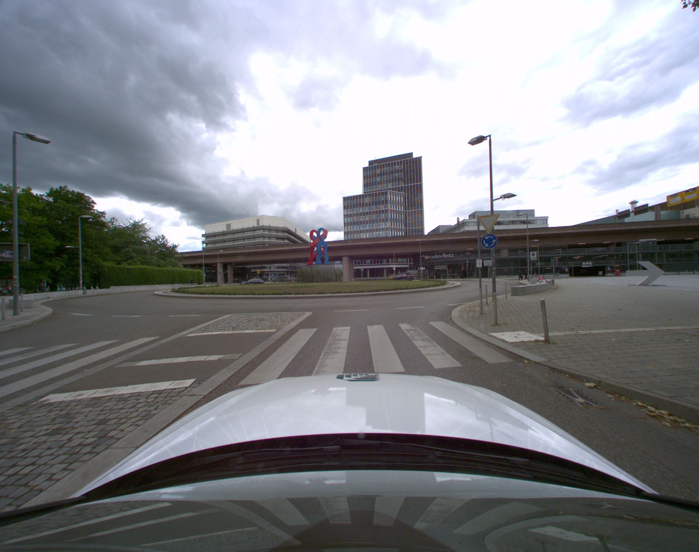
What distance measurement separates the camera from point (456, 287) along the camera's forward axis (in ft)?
83.1

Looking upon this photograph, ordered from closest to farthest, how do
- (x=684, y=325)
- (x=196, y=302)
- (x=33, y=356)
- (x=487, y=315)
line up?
(x=33, y=356) < (x=684, y=325) < (x=487, y=315) < (x=196, y=302)

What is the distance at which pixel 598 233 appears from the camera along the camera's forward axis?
63183 mm

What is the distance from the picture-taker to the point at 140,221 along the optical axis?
2311 inches

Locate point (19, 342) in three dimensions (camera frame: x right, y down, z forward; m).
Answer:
(-9.36, 1.89, 7.32)

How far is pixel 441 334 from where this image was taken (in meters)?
6.60

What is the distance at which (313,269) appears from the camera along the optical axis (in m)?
33.7

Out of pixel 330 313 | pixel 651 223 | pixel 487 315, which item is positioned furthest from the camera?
pixel 651 223

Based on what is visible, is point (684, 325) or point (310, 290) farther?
point (310, 290)

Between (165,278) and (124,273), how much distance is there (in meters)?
10.5

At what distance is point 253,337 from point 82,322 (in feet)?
31.3

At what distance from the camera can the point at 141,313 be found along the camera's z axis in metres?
12.9

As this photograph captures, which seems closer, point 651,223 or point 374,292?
point 374,292

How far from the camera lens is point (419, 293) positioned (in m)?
19.9

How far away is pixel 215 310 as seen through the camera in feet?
41.8

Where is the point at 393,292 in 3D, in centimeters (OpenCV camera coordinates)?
(301, 140, 2010)

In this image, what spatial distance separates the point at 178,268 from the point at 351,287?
57.7 meters

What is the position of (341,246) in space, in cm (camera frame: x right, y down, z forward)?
(-396, -814, 7807)

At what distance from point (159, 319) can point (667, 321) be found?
54.1 feet

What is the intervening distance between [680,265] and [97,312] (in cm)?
9260

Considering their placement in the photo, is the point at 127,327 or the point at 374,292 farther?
the point at 374,292

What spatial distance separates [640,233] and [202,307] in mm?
89560

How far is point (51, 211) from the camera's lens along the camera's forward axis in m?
37.1
